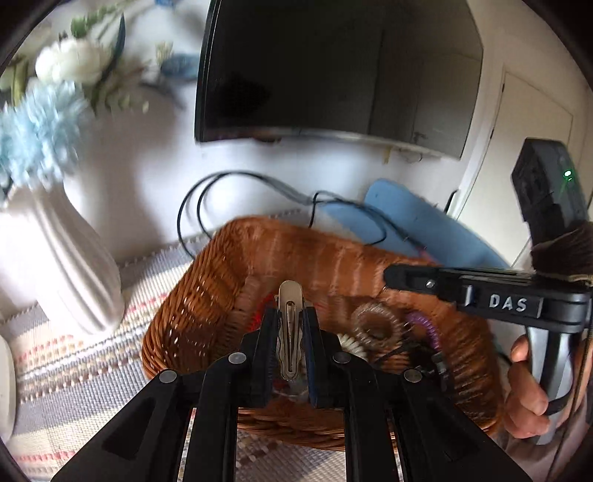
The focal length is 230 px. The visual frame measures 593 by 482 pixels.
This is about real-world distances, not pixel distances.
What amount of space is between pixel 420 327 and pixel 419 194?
819 mm

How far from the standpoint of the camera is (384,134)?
0.265m

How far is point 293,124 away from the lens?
0.174 m

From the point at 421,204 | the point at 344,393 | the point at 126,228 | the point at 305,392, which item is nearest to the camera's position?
the point at 344,393

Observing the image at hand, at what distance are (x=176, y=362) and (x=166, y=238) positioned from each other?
195mm

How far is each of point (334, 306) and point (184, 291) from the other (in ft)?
0.485

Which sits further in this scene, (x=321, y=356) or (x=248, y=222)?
(x=248, y=222)

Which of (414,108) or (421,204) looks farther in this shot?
(421,204)

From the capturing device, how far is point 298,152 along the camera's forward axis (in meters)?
0.336

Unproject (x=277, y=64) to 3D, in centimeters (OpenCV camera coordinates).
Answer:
(-1.1, -14.4, 13.0)

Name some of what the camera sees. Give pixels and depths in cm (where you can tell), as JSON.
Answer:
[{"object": "red cord", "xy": [259, 315]}, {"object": "brown wicker basket", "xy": [208, 296], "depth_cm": 18.0}, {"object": "white ribbed vase", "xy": [70, 267]}, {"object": "brown coil hair tie", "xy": [376, 324]}, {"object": "silver hair clip", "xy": [290, 326], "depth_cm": 12.3}, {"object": "dark monitor", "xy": [333, 70], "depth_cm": 15.9}]

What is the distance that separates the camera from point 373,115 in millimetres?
229

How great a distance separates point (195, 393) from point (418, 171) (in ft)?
2.846

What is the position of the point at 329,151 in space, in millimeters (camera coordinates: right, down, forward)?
(66, -182, 375)

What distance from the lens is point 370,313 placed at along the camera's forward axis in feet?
0.700

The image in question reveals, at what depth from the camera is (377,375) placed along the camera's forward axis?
6.8cm

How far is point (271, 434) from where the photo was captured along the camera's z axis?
0.306ft

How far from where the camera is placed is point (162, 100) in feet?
0.547
